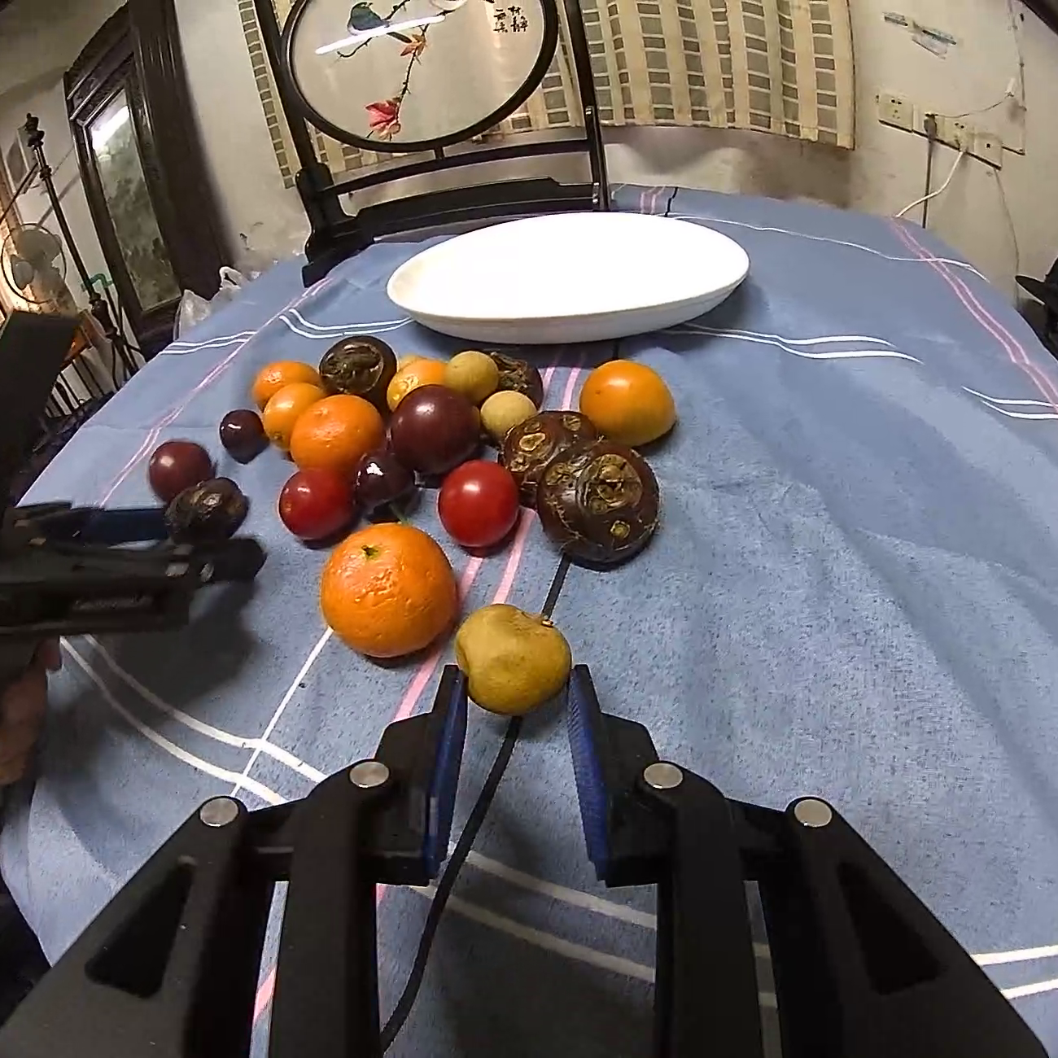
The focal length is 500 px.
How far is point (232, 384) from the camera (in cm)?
31.3
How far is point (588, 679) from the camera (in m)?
0.113
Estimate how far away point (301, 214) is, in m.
1.084
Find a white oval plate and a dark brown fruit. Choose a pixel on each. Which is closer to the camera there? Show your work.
White oval plate: pixel (561, 277), depth ≈ 34.2 cm
Dark brown fruit: pixel (597, 494), depth ≈ 16.2 cm
Comparison: 16.2 < 34.2
Answer: dark brown fruit
